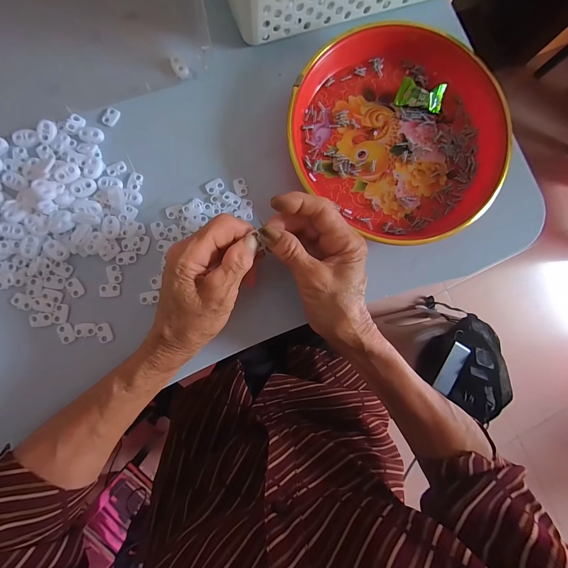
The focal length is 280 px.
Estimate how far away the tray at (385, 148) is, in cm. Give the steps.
Opposite edges: (286, 133), (511, 133)
Physical span ≈ 23.0 cm
Apparent span = 511 - 286 = 225 px
Distance from the camera = focal length · physical span / apparent span = 280 · 23.0 / 225 = 28.6 cm
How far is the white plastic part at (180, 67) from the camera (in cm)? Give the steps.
Opposite edges: (172, 57), (187, 79)
Physical span ≈ 2.7 cm
Apparent span = √((187 - 172)² + (79 - 57)²) = 27 px
Distance from the camera = focal length · physical span / apparent span = 280 · 2.7 / 27 = 28.0 cm
